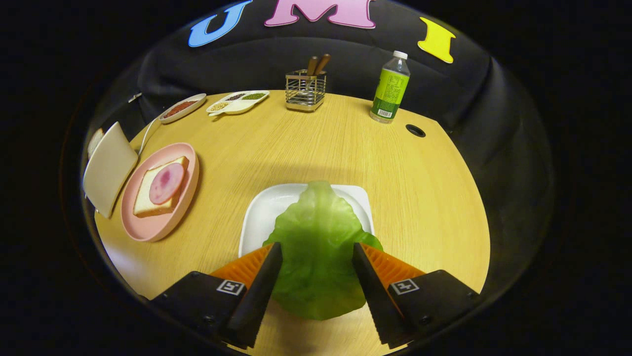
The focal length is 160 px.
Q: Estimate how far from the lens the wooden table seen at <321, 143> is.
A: about 26.2 centimetres
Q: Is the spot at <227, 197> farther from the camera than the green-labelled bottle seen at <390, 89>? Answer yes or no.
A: no
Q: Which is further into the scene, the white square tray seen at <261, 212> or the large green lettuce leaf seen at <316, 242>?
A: the white square tray
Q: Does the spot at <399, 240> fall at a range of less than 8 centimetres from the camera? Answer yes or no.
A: no
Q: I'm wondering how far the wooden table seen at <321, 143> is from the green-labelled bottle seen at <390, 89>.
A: about 20.0 centimetres
